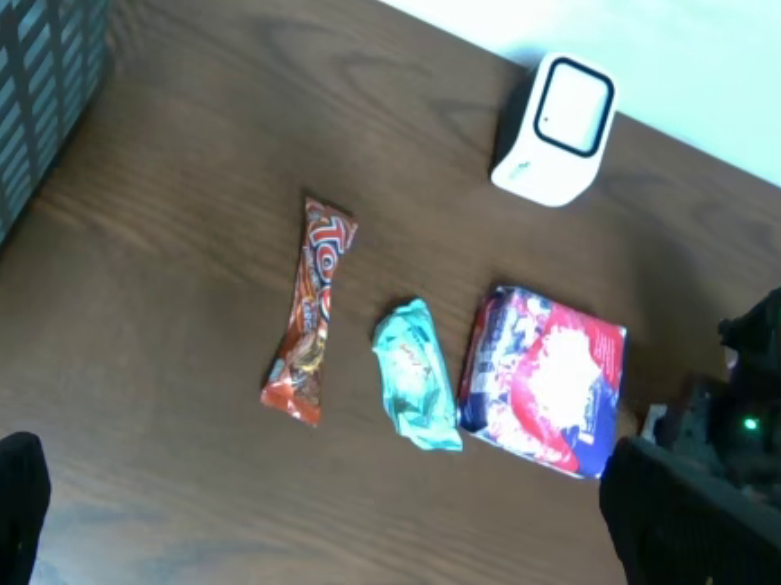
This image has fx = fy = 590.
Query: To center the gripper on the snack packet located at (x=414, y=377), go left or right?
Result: Right, no doubt.
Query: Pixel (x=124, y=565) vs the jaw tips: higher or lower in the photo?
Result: Pixel (x=124, y=565) is lower in the photo.
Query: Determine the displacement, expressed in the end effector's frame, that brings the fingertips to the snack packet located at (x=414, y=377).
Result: Move the gripper 7.5 centimeters right, 21.5 centimeters down and 30.6 centimeters forward.
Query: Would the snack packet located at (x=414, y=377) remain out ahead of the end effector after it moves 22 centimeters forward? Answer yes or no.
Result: Yes.
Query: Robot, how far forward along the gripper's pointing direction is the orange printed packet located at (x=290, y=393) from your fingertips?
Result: About 28.3 centimeters, forward only.
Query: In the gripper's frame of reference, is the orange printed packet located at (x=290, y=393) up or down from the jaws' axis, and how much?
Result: Shift 21.2 centimeters down.
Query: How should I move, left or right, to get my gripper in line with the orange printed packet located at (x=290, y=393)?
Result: Left, that's it.
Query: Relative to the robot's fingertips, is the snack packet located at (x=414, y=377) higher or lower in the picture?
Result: In the picture, the snack packet located at (x=414, y=377) appears higher than the robot's fingertips.
